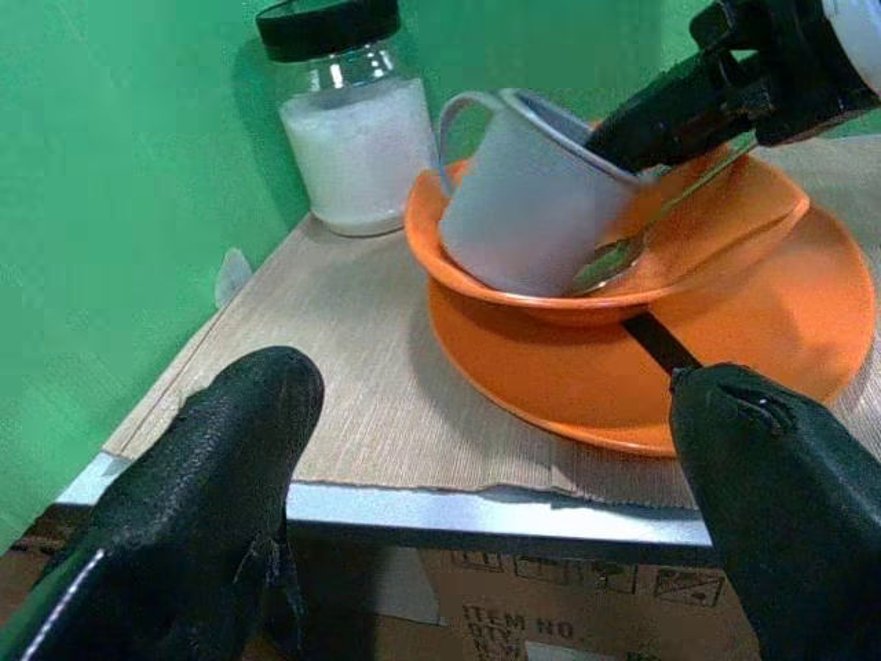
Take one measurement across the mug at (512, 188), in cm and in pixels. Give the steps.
Real span ≈ 9.0 cm
Opposite edges: (460, 265), (566, 112)
Span in the image = √((566 − 460)² + (265 − 112)²) = 186 px
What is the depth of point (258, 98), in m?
0.40
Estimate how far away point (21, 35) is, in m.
0.26
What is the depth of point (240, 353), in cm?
33.6
